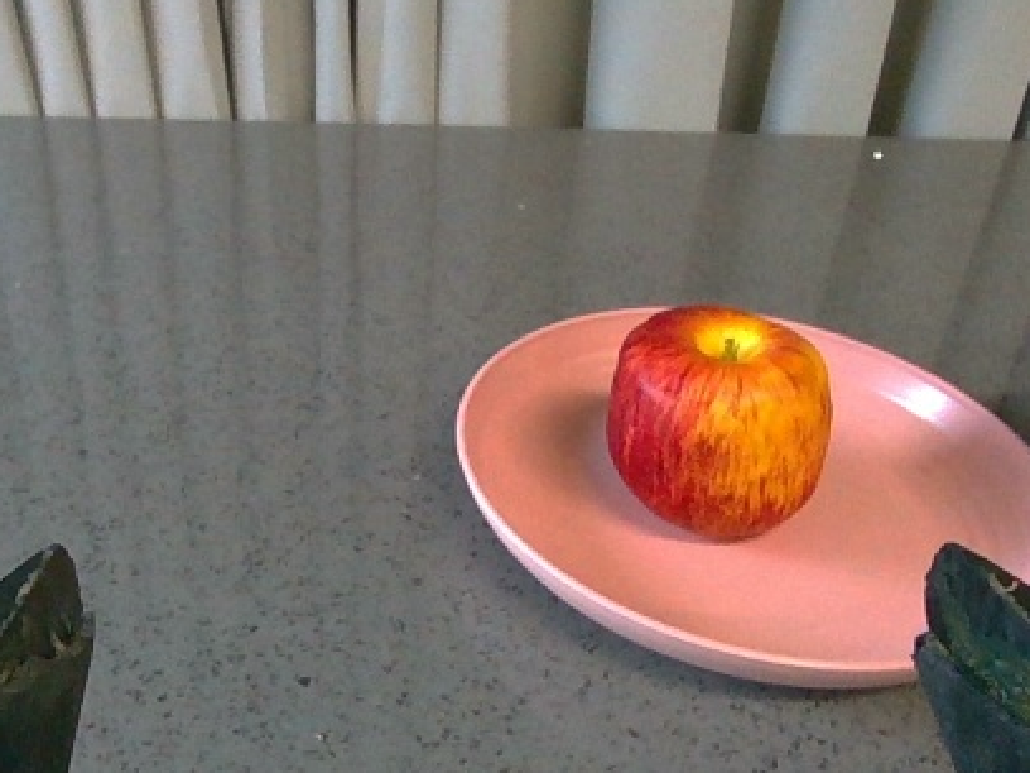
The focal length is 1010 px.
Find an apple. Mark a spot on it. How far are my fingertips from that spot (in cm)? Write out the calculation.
Where the fingertips would meet: at (484, 560), depth: about 10.2 cm
Apple: at (718, 395), depth: about 29.7 cm
Forward = object depth - fingertip depth = 29.7 - 10.2 = 19.5 cm
Right of the fingertips: about 8.6 cm
Down from the fingertips: about -0.8 cm
Total distance = sqrt(forward^2 + right^2 + down^2) = sqrt(19.5^2 + 8.6^2 + (-0.8)^2) = 21.3 cm
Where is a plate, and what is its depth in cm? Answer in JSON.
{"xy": [809, 605], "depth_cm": 30.6}
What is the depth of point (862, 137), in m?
0.726
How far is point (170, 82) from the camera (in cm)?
72.2
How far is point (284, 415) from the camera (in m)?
0.400
